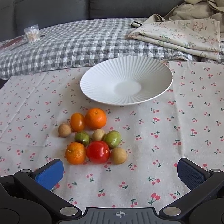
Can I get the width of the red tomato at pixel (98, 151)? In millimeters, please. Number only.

40

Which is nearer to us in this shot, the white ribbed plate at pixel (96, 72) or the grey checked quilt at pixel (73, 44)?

white ribbed plate

